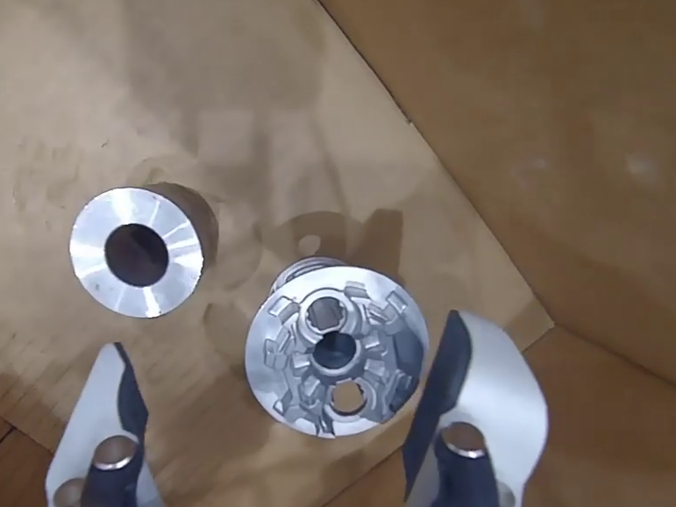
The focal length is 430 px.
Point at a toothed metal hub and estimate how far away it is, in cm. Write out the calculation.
Position in the image: (338, 341)
Opposite edges: (311, 434), (360, 268)
Apparent size = sqrt((360 - 311)**2 + (434 - 268)**2) = 173 px
Real size ~ 5.5 cm
Depth = focal length * real size / apparent size = 430 * 5.5 / 173 = 13.7 cm
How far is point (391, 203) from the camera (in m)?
0.174
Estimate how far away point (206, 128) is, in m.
0.159
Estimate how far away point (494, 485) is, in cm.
7.5
